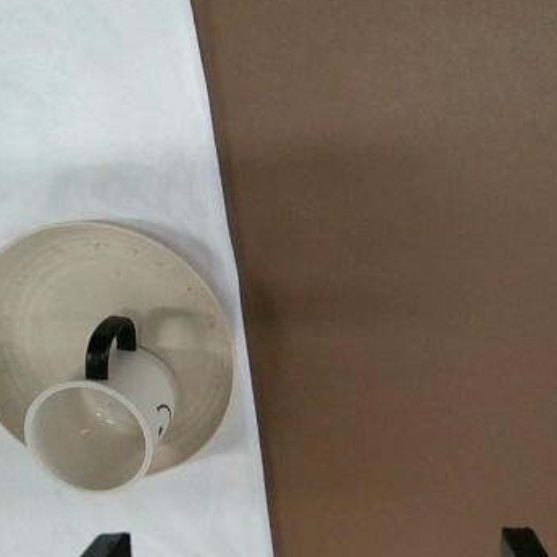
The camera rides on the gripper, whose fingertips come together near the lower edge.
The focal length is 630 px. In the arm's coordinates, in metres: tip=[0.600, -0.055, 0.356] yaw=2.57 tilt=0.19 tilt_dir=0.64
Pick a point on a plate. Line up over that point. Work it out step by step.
Plate: at (33, 288)
Going straight down, the gripper lands at: (370, 261)
Gap right in the picture ≈ -0.280 m
Gap up in the picture ≈ -0.021 m
Picture right, in the arm's axes = (cos(yaw), sin(yaw)) = (cos(2.57), sin(2.57)) = (-0.841, 0.541)
Picture up, in the arm's axes = (-sin(yaw), cos(yaw)) = (-0.541, -0.841)
Move = gap right × picture right + gap up × picture up = -0.280 × (-0.841, 0.541) + (-0.021) × (-0.541, -0.841) = (0.247, -0.134) m
Target = tip + move = (0.600, -0.055) + (0.247, -0.134) = (0.847, -0.189) m
Distance to move = √(0.247² + (-0.134)²) = 0.281 m
Lined up before the move (within 0.02 m)? 0.281 ≥ 0.02, so no
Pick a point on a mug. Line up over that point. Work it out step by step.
Mug: at (97, 433)
Going straight down, the gripper lands at: (370, 261)
Gap right in the picture ≈ -0.239 m
Gap up in the picture ≈ -0.151 m
Picture right, in the arm's axes = (cos(yaw), sin(yaw)) = (cos(2.57), sin(2.57)) = (-0.841, 0.541)
Picture up, in the arm's axes = (-sin(yaw), cos(yaw)) = (-0.541, -0.841)
Move = gap right × picture right + gap up × picture up = -0.239 × (-0.841, 0.541) + (-0.151) × (-0.541, -0.841) = (0.283, -0.002) m
Target = tip + move = (0.600, -0.055) + (0.283, -0.002) = (0.883, -0.057) m
Distance to move = √(0.283² + (-0.002)²) = 0.283 m
Lined up before the move (within 0.02 m)? 0.283 ≥ 0.02, so no
